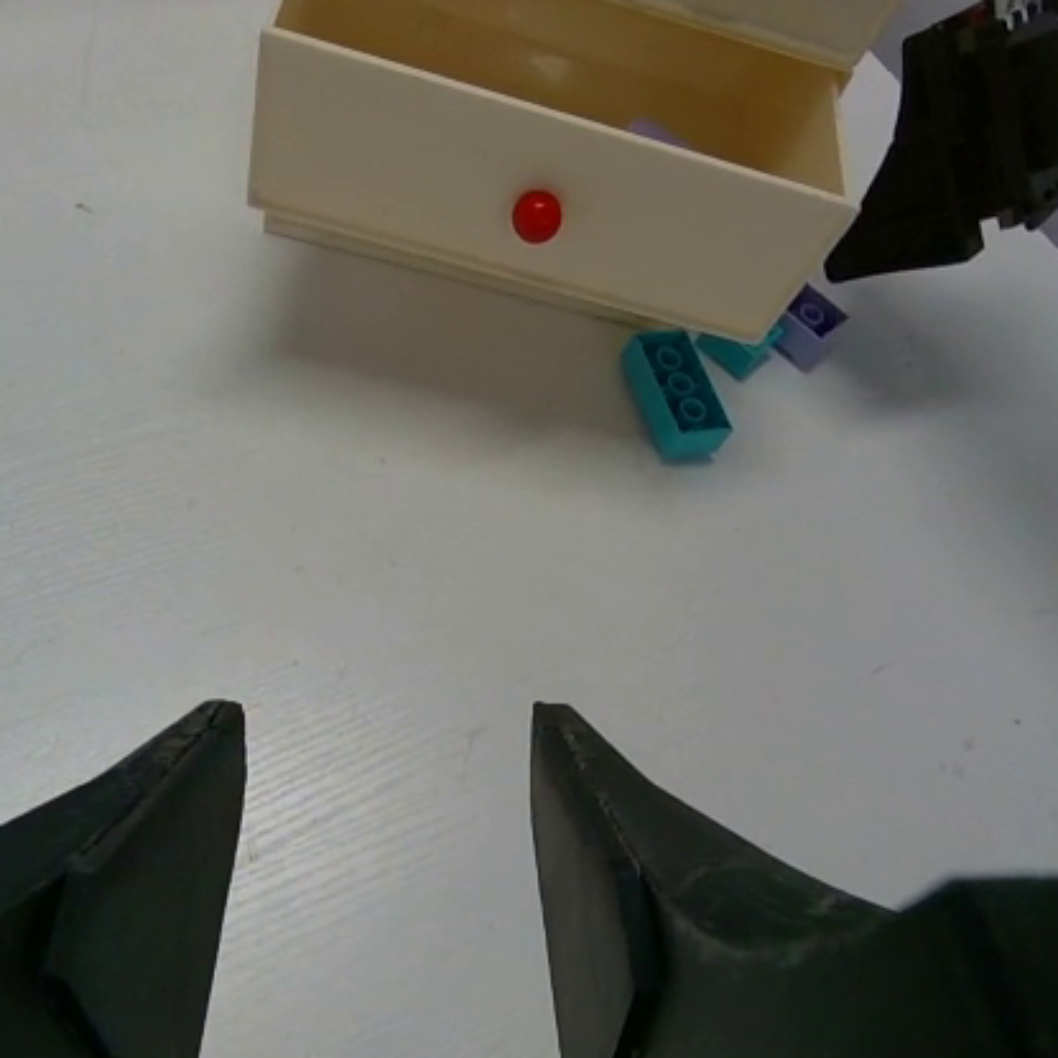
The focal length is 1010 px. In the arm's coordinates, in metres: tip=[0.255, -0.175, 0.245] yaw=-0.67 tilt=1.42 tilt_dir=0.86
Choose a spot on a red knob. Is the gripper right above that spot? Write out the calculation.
Red knob: pixel (536, 217)
Where the gripper would land: (245, 989)
Offset right in the picture ≈ 0.075 m
Offset up in the picture ≈ 0.261 m
Picture right, in the arm's axes = (cos(yaw), sin(yaw)) = (cos(-0.67), sin(-0.67)) = (0.784, -0.621)
Picture up, in the arm's axes = (-sin(yaw), cos(yaw)) = (0.621, 0.784)
Move = offset right × picture right + offset up × picture up = 0.075 × (0.784, -0.621) + 0.261 × (0.621, 0.784) = (0.221, 0.158) m
New position = tip + move = (0.255, -0.175) + (0.221, 0.158) = (0.476, -0.017) m
Length of the move = √(0.221² + 0.158²) = 0.272 m
Lined up (within 0.02 m)? 0.272 ≥ 0.02, so no
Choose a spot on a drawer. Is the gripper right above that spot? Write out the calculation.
Drawer: pixel (419, 110)
Where the gripper would land: (245, 989)
Offset right in the picture ≈ 0.023 m
Offset up in the picture ≈ 0.271 m
Picture right, in the arm's axes = (cos(yaw), sin(yaw)) = (cos(-0.67), sin(-0.67)) = (0.784, -0.621)
Picture up, in the arm's axes = (-sin(yaw), cos(yaw)) = (0.621, 0.784)
Move = offset right × picture right + offset up × picture up = 0.023 × (0.784, -0.621) + 0.271 × (0.621, 0.784) = (0.186, 0.198) m
New position = tip + move = (0.255, -0.175) + (0.186, 0.198) = (0.441, 0.023) m
Length of the move = √(0.186² + 0.198²) = 0.272 m
Lined up (within 0.02 m)? 0.272 ≥ 0.02, so no
